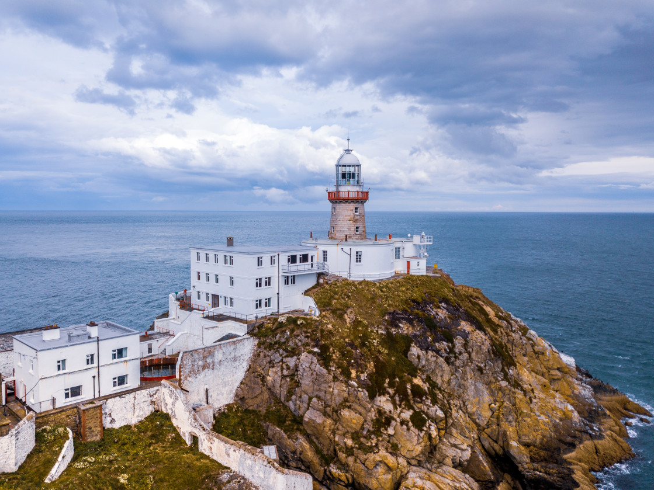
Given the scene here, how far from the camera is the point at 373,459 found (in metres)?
33.7

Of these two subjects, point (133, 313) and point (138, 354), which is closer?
point (138, 354)

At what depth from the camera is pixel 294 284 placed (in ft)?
160

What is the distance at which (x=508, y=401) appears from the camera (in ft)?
137

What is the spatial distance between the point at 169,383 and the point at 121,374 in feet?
14.7

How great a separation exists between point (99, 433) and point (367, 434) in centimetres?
1951

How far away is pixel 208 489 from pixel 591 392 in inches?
1624

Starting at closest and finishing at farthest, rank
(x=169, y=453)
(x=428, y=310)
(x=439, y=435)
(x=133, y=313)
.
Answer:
(x=169, y=453), (x=439, y=435), (x=428, y=310), (x=133, y=313)

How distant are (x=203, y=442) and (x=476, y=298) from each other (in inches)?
1405

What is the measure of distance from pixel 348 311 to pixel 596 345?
39643mm

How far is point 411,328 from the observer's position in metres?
42.8

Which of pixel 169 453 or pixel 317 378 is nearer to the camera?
pixel 169 453

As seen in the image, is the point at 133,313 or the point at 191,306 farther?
the point at 133,313

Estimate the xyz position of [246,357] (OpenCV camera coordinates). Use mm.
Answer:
(-7292, 10300, 40458)

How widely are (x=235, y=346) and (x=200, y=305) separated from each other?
36.9ft

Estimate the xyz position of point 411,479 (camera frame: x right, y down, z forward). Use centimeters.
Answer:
(625, 1731, 3277)

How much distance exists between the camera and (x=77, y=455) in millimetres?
28013

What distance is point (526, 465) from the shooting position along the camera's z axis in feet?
123

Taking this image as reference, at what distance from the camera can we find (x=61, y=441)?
93.2 feet

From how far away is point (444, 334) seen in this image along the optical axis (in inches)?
1715

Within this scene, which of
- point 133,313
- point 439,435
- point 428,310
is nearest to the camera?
point 439,435

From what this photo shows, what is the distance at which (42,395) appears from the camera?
31.0m

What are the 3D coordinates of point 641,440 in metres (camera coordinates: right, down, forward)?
(29.71, 18.52, 41.98)
